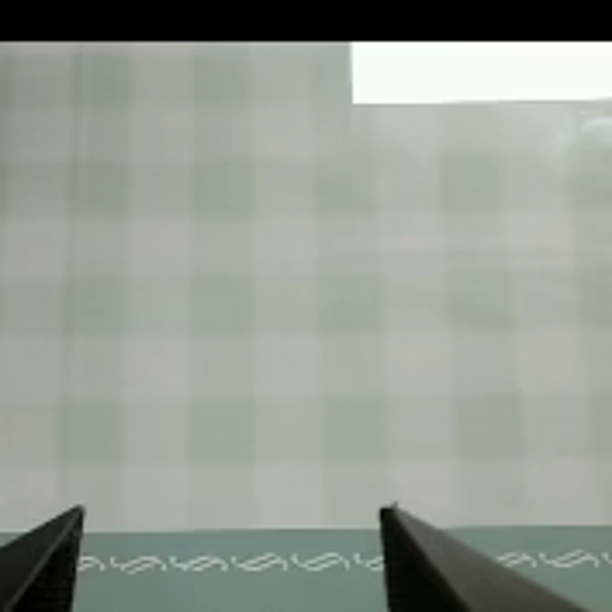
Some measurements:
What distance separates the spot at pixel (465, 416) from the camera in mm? It's roughly 474 mm from the lens.
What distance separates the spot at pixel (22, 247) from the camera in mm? It's roughly 488 mm from the lens.
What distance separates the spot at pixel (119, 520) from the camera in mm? It's roughly 447 mm from the lens.
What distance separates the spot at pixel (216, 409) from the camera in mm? It's roughly 469 mm from the lens.
